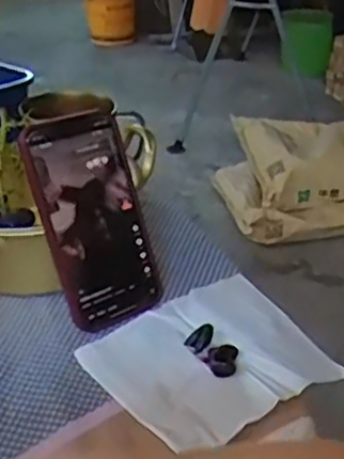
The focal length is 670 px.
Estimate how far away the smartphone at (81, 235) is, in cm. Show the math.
Edges: (61, 119), (120, 322)
Physical size parallel to the image plane ≈ 16.2 cm
Apparent size = sqrt((120 - 61)^2 + (322 - 119)^2) = 211 px
Distance = focal length * physical size / apparent size = 670 * 16.2 / 211 = 51.4 cm
